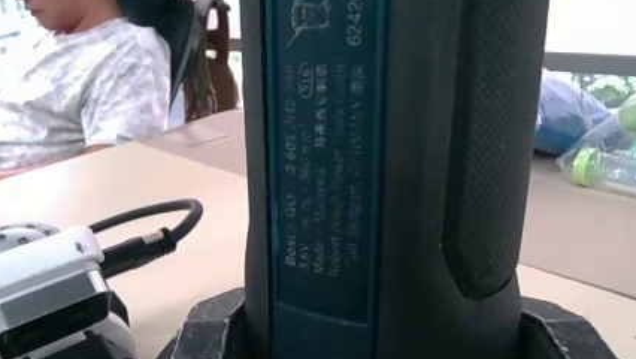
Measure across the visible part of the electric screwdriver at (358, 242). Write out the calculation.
Actual size ≈ 3.3 cm
Opposite edges: (248, 242), (520, 242)
Apparent size = 520 − 248 = 272 px
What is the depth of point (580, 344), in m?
0.071
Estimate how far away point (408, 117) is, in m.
0.060
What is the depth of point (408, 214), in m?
0.063
